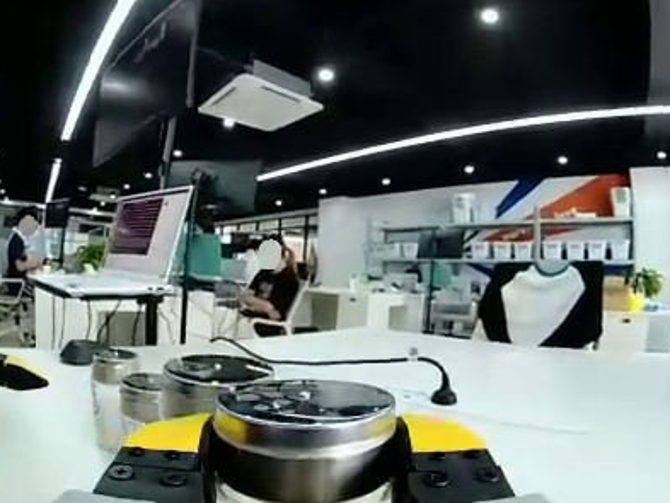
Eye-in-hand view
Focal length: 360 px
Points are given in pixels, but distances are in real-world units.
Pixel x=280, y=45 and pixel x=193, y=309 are 2.39 m apart.
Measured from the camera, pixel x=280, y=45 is 2.85 m away.
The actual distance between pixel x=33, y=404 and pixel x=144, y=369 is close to 0.23 m.
